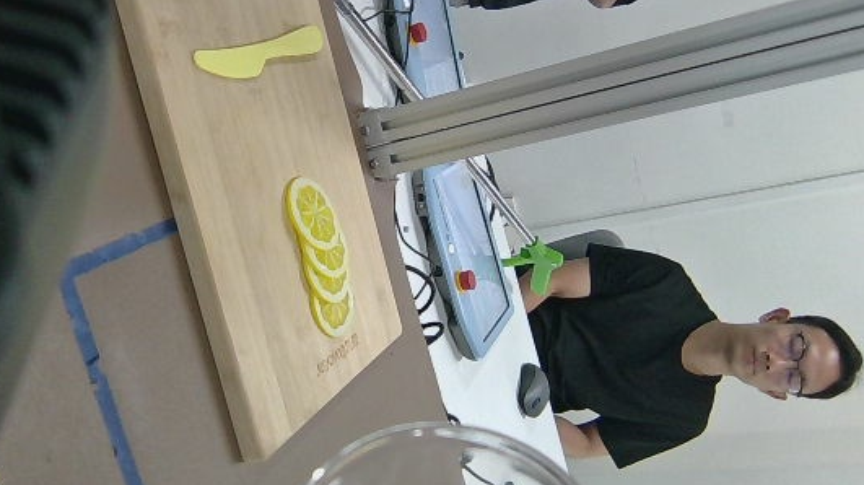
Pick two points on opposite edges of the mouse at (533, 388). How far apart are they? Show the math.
Physical size ≈ 8.8 cm
Endpoints: (533, 365), (533, 415)
Size in pixels = 415 − 365 = 50 px
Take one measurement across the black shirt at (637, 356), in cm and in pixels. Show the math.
Physical size ≈ 40.1 cm
Endpoints: (575, 300), (707, 419)
Size in pixels = √((707 − 575)² + (419 − 300)²) = 178 px
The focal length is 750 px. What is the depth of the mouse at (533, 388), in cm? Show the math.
Distance = focal length × physical size / size in pixels = 750 × 8.8 / 50 = 132.0 cm
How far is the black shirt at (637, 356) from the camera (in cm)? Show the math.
Distance = focal length × physical size / size in pixels = 750 × 40.1 / 178 = 169.0 cm
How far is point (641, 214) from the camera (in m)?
2.514
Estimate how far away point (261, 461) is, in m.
0.499
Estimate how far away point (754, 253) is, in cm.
240.6
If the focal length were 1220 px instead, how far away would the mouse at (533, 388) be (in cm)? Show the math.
Distance = focal length × physical size / size in pixels = 1220 × 8.8 / 50 = 214.7 cm
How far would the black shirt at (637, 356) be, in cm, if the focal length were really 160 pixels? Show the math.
Distance = focal length × physical size / size in pixels = 160 × 40.1 / 178 = 36.0 cm
